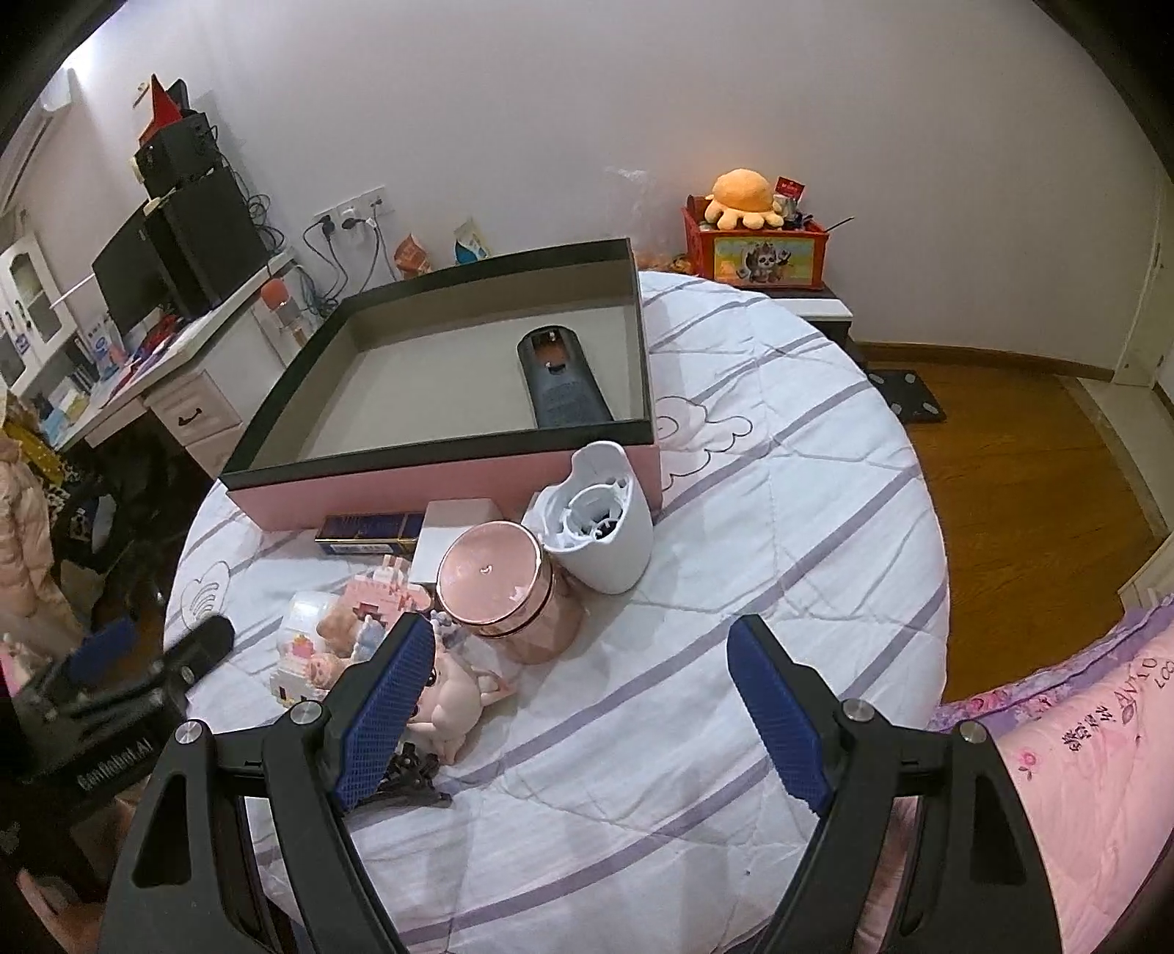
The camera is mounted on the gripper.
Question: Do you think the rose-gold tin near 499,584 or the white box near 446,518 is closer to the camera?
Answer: Pretty sure it's the rose-gold tin.

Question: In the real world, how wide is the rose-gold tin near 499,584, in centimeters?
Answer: I'd put it at 3.9 centimeters.

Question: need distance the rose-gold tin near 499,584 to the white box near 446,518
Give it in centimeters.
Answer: Best guess: 7.9 centimeters.

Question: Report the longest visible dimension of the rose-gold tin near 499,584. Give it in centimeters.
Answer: Looks like 6.4 centimeters.

